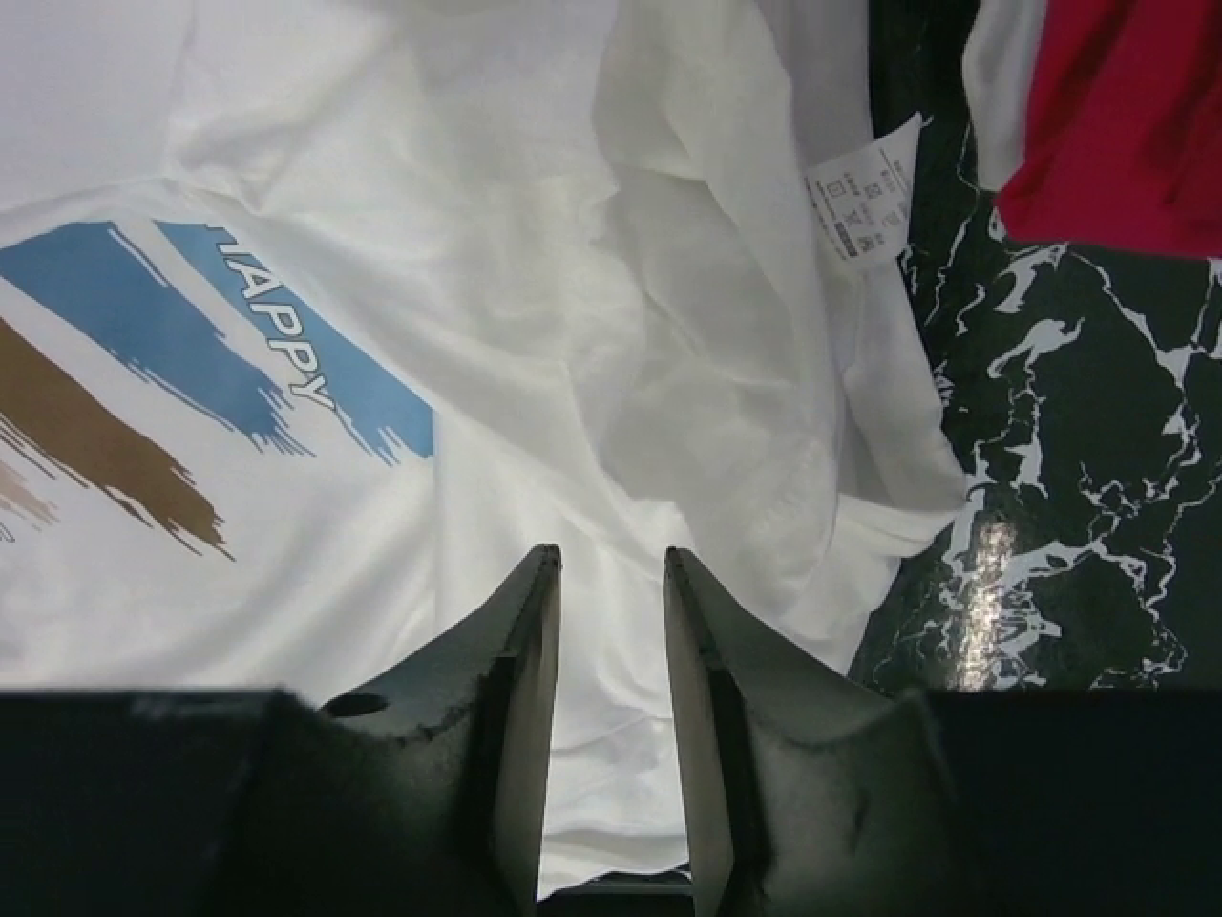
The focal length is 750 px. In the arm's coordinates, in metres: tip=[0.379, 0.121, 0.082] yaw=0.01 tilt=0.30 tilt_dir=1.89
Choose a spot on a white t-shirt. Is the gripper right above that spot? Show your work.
White t-shirt: at (531, 209)
Spot straight below the gripper: (625, 461)
Gap right in the image: about -0.019 m
Gap up in the image: about 0.057 m
Image right, in the arm's axes = (cos(yaw), sin(yaw)) = (cos(0.01), sin(0.01)) = (1.000, 0.010)
Image up, in the arm's axes = (-sin(yaw), cos(yaw)) = (-0.010, 1.000)
Move = gap right * image right + gap up * image up = -0.019 * (1.000, 0.010) + 0.057 * (-0.010, 1.000) = (-0.020, 0.057) m
Goal = tip + move = (0.379, 0.121) + (-0.020, 0.057) = (0.359, 0.178) m
Distance to move = sqrt((-0.020)^2 + 0.057^2) = 0.060 m
Lined up (within 0.02 m)? 0.060 >= 0.02, so no
